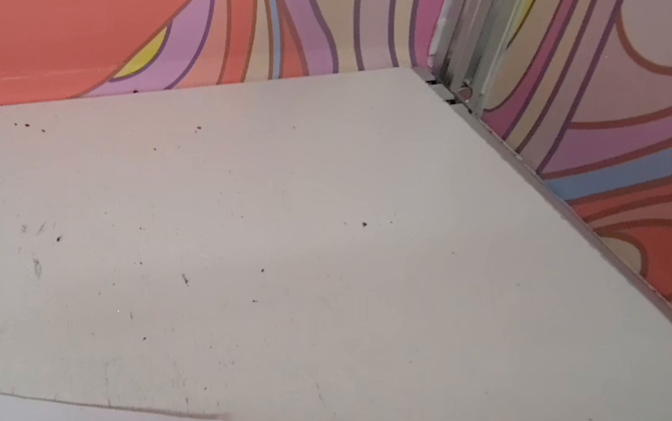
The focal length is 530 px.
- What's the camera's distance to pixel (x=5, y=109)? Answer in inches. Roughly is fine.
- 13 inches
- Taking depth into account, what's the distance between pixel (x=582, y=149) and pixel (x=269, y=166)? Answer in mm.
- 213 millimetres
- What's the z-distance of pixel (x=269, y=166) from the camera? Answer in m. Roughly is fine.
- 0.32 metres
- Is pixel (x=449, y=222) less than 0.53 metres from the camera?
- yes
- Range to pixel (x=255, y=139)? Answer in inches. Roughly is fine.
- 13 inches
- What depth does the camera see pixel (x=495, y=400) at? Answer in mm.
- 227 millimetres
